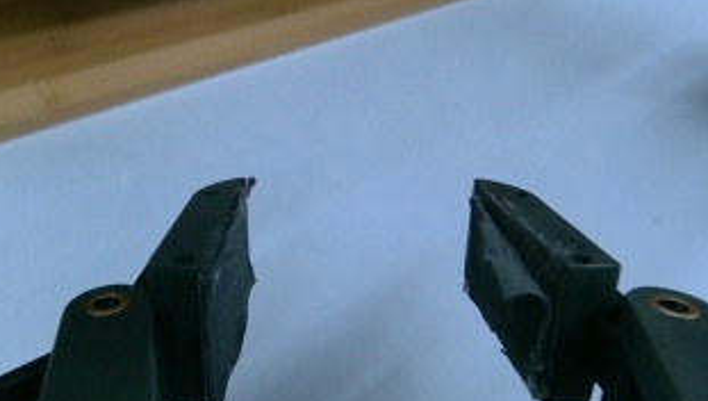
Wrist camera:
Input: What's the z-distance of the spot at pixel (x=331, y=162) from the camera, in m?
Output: 0.210 m.
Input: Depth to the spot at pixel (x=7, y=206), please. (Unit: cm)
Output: 16.7 cm.
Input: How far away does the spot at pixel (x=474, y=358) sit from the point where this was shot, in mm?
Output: 161 mm.
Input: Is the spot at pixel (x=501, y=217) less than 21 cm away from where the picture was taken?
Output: Yep.
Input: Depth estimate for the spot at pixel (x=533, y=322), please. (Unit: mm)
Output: 80 mm.
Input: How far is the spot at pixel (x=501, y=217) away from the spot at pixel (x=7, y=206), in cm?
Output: 16.8 cm.
